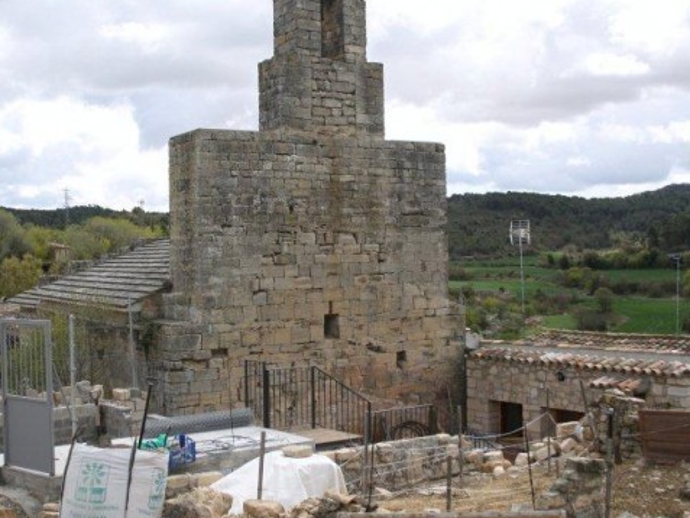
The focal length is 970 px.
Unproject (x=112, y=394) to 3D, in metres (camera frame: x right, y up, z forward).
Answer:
(-3.77, -2.19, 15.47)

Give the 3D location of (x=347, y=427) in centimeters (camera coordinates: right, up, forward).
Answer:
(4, -275, 1578)

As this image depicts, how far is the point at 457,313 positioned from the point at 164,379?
567cm

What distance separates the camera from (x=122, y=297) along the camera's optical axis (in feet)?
51.6

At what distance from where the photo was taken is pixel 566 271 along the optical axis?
6246 centimetres

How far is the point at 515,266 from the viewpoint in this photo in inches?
2596

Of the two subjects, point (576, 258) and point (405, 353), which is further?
point (576, 258)

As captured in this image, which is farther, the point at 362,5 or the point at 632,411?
the point at 362,5

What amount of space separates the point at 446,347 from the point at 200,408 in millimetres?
4905

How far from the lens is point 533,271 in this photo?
64.3m

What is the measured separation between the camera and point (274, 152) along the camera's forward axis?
1503 cm

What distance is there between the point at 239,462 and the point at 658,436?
5638 mm

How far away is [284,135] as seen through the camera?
15.1 m

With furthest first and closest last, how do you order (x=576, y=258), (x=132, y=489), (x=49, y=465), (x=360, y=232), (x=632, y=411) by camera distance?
(x=576, y=258)
(x=360, y=232)
(x=632, y=411)
(x=49, y=465)
(x=132, y=489)

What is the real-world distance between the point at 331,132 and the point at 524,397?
560 cm

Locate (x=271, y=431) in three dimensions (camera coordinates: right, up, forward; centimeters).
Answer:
(-100, -233, 1301)

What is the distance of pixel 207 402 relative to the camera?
47.4 feet

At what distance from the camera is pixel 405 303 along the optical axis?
16596 mm

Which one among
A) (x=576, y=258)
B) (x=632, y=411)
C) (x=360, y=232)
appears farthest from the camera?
(x=576, y=258)

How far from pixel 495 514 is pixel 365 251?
323 inches

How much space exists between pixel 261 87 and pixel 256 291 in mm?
3412

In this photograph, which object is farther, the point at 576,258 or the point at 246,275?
the point at 576,258

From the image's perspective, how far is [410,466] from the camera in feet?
37.9
